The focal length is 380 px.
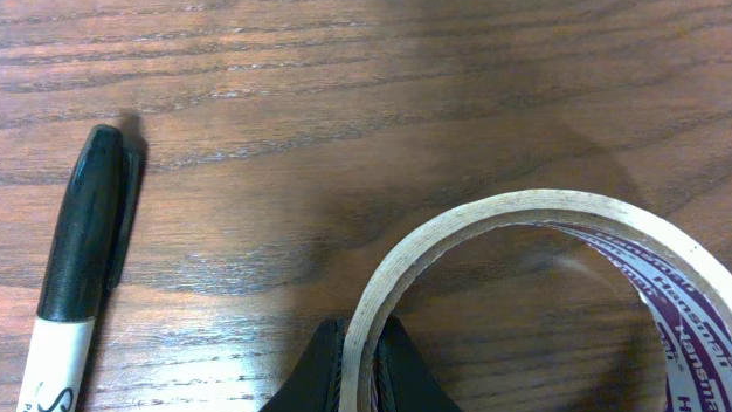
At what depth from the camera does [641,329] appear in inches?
4.18

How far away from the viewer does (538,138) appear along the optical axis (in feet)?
0.364

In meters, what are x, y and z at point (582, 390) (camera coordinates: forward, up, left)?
(0.104, -0.051, -0.060)

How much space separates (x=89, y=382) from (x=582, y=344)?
0.135 meters

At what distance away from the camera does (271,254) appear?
105 mm

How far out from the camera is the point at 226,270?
0.342 feet

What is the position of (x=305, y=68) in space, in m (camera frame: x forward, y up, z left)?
(0.111, 0.040, 0.018)

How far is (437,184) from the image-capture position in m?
0.109

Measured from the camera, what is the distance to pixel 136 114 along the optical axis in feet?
0.354

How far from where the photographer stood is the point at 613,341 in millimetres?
106

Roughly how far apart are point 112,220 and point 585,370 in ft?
0.442

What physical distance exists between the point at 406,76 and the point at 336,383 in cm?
8.4

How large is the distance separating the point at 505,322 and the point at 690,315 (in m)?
0.042

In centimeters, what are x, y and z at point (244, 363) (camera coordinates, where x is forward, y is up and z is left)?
(10.2, -4.3, 3.3)

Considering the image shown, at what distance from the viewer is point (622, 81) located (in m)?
0.114

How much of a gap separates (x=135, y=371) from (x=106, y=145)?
0.061 meters

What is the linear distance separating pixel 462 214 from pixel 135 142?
9.2cm

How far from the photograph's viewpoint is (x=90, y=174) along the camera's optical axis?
0.096m
